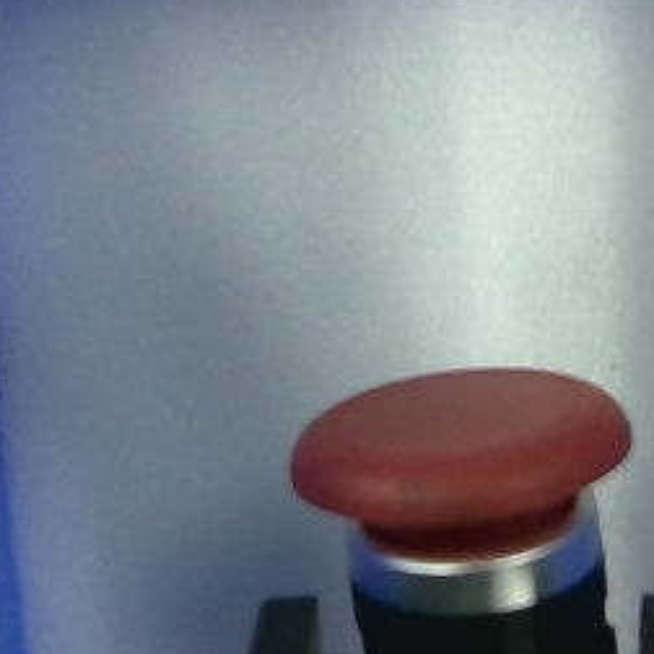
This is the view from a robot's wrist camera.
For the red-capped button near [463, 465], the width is 39 millimetres.
